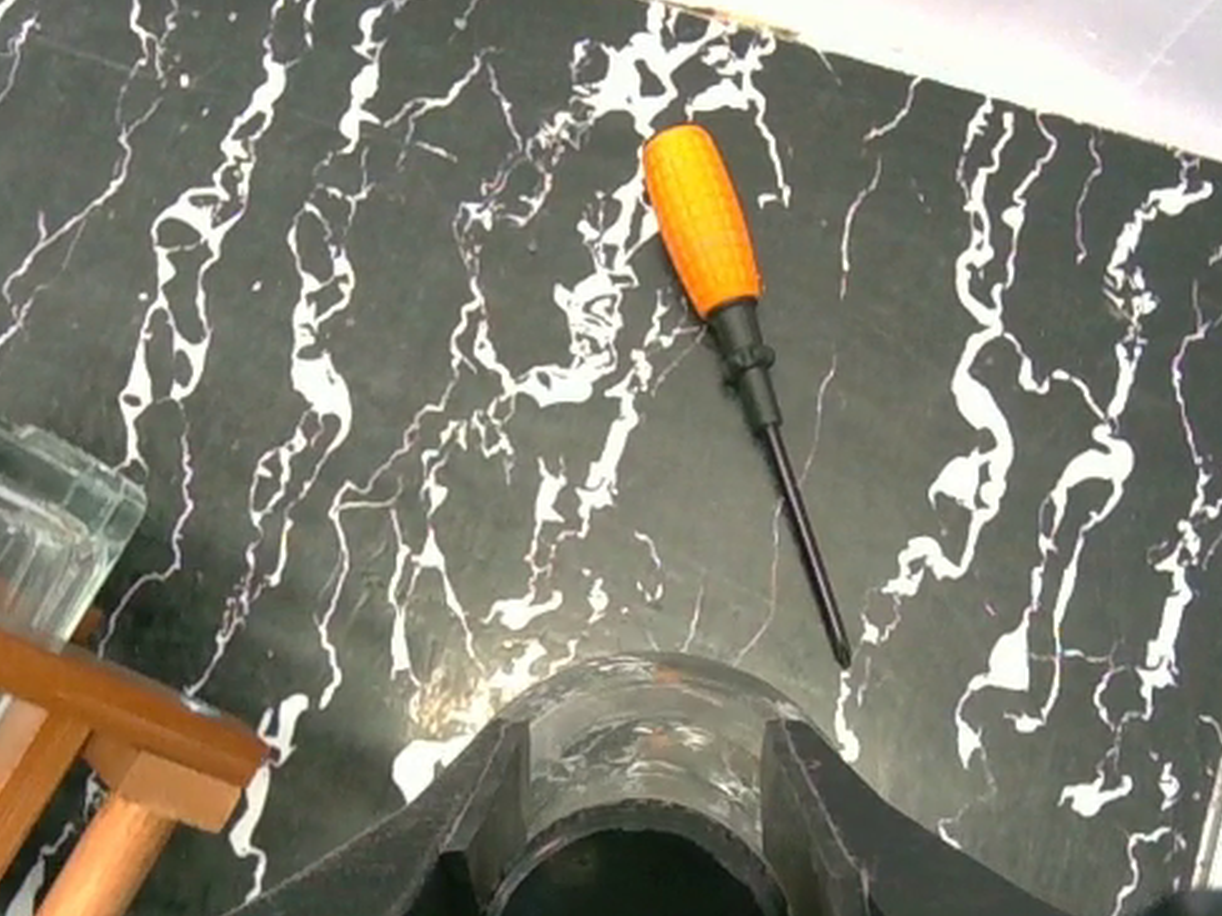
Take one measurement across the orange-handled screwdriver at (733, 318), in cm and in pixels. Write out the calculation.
Physical size ~ 18.5 cm
Edge pixels: (670, 128), (849, 664)
Size in pixels = sqrt((849 - 670)**2 + (664 - 128)**2) = 565 px
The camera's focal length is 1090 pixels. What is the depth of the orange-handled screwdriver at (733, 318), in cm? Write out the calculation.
Depth = focal length * physical size / size in pixels = 1090 * 18.5 / 565 = 35.7 cm
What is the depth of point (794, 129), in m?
0.39
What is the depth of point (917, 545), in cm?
35.8
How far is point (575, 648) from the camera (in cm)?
35.1
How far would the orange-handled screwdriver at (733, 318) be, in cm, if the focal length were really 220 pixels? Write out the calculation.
Depth = focal length * physical size / size in pixels = 220 * 18.5 / 565 = 7.2 cm
